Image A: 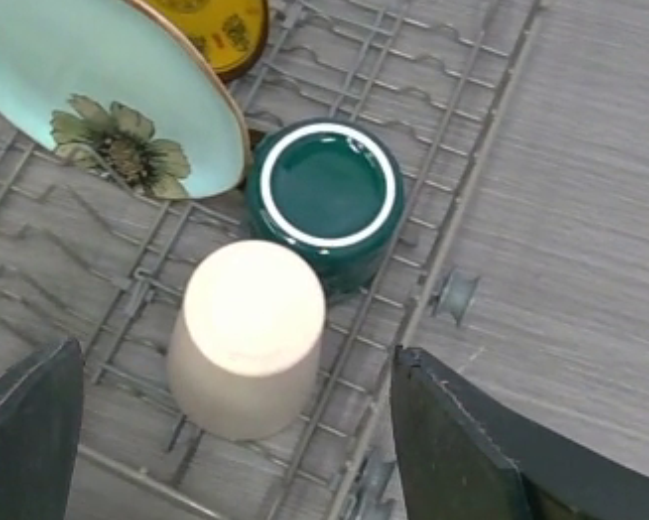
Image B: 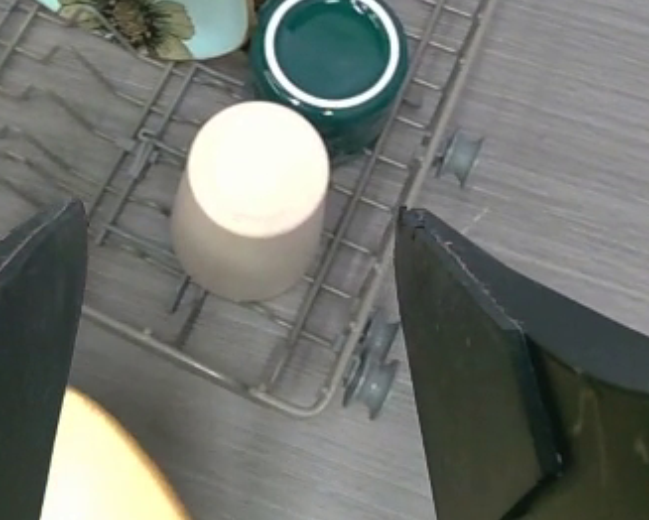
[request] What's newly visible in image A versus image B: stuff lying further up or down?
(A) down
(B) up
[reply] (B) up
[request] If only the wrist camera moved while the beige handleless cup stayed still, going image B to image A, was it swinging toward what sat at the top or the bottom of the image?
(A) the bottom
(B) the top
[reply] (B) the top
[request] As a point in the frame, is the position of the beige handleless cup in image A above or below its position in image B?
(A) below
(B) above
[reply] (A) below
